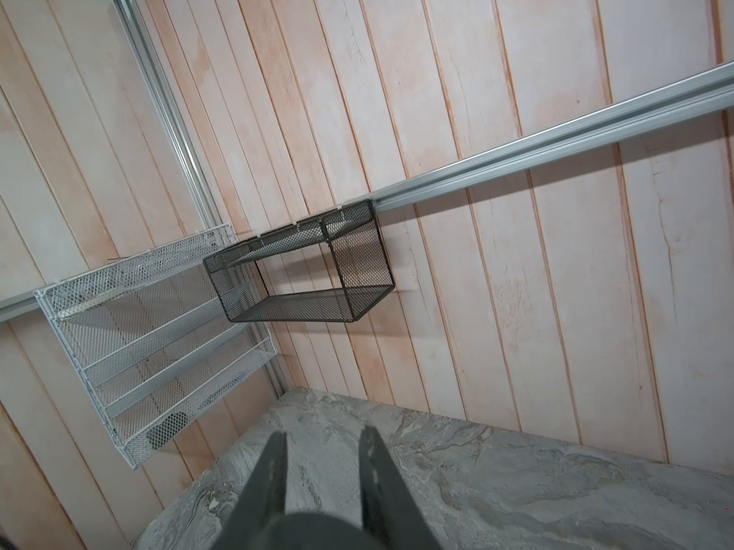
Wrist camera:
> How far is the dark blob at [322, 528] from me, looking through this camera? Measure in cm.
6.2
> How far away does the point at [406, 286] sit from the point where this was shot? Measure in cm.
52.9
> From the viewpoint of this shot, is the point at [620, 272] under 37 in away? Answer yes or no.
yes
